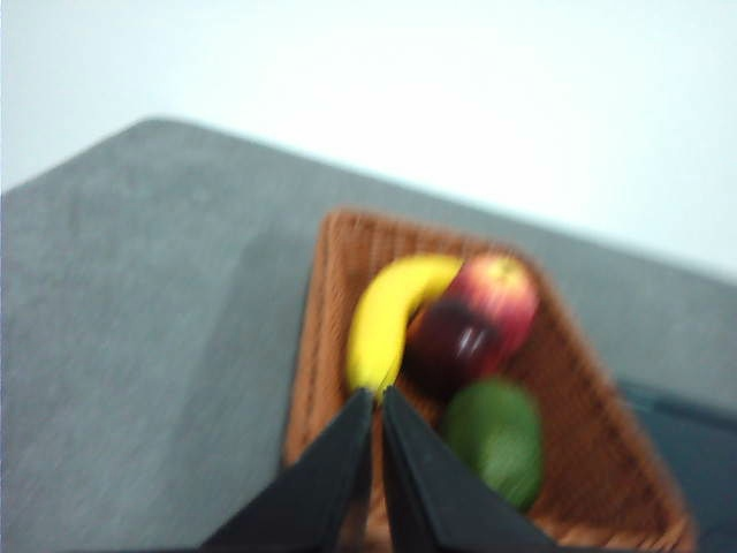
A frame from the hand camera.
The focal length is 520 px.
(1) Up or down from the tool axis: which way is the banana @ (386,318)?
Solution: down
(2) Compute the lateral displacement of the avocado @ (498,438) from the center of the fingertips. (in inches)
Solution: 2.4 to the right
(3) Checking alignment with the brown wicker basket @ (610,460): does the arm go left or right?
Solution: right
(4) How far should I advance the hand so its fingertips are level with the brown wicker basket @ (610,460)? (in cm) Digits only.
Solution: 13.5
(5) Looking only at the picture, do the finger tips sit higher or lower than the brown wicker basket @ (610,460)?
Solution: higher
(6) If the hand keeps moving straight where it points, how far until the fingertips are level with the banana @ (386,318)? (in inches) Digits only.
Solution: 8.4
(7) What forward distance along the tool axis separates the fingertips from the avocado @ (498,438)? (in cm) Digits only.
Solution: 11.5
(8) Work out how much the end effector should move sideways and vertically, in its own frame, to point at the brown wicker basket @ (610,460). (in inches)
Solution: 5.1 to the right, 5.1 down
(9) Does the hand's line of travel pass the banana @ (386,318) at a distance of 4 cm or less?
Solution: nope
